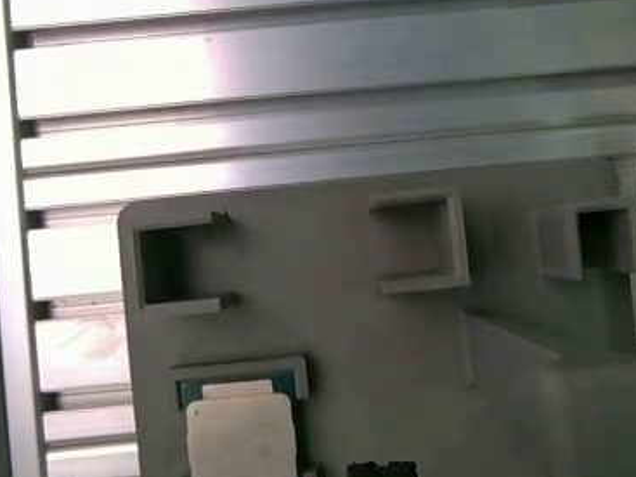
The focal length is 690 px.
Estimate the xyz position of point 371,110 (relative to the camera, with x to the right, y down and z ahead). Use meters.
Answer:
(0.024, -0.057, 0.303)

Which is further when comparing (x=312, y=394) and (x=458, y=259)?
(x=312, y=394)

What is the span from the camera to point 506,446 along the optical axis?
29.4 centimetres

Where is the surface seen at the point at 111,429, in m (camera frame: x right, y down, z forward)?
(-0.089, 0.083, 0.303)

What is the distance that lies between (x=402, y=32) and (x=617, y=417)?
20.0cm

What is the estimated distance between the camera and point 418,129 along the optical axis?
30.2cm

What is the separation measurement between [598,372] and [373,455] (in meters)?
0.156

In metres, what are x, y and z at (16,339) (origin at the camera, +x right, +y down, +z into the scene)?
(-0.131, 0.044, 0.303)

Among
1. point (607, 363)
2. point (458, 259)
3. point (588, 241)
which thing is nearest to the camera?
point (607, 363)

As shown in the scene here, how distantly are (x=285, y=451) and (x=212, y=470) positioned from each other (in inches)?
1.19

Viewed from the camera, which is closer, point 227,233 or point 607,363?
point 607,363

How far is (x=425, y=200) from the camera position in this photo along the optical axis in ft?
0.848

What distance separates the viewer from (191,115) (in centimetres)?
30.4

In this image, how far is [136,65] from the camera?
11.93 inches

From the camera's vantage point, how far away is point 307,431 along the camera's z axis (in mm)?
295

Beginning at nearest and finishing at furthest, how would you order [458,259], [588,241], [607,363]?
[607,363] < [458,259] < [588,241]

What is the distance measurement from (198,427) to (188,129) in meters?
0.127

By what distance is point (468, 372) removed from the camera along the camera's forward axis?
0.958 ft

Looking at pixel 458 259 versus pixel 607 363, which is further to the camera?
pixel 458 259

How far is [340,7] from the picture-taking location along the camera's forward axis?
0.302m

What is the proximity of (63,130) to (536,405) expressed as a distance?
23.3cm

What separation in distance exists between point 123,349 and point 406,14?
0.631 ft

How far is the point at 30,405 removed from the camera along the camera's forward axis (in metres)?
0.303
